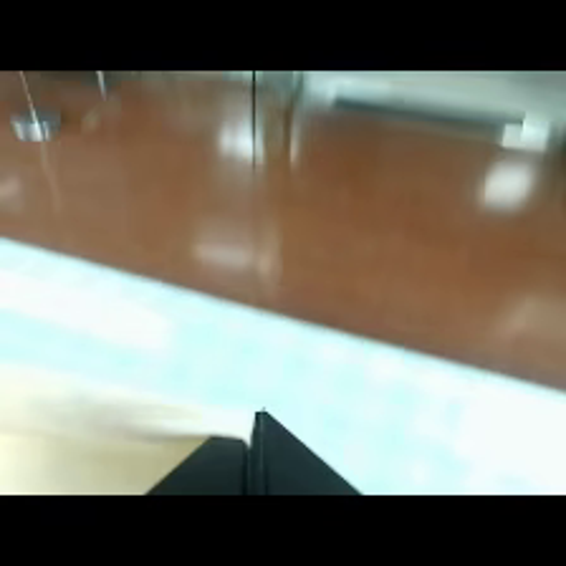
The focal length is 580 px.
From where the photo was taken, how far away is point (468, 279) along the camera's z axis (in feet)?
3.245

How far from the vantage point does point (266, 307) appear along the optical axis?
0.943 metres

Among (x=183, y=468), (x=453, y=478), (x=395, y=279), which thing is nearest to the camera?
(x=183, y=468)

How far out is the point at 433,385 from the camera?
81.0 cm

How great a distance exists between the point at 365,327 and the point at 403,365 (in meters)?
0.102

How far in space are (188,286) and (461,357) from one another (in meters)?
0.448

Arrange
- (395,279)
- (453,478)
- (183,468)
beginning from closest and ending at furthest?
1. (183,468)
2. (453,478)
3. (395,279)

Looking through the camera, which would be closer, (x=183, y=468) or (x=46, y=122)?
(x=183, y=468)

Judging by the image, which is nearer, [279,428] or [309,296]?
[279,428]

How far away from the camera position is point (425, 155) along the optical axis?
4.109ft

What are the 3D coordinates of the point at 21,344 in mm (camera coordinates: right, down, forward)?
(-339, 46, 876)

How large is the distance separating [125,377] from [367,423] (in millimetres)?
343

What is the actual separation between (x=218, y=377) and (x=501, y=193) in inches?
28.29

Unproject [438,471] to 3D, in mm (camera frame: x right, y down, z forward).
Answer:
(241, 196, 724)

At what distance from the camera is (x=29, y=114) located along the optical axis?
1.355 meters

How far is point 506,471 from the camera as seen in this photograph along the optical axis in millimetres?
734

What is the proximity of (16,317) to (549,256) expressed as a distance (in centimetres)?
91.3

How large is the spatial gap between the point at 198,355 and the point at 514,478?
0.449 meters

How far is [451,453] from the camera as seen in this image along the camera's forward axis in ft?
2.442

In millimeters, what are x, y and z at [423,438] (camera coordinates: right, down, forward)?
(230, 161, 750)

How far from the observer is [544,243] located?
1.051 m

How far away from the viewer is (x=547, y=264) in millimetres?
1015

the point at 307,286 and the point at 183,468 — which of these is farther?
the point at 307,286
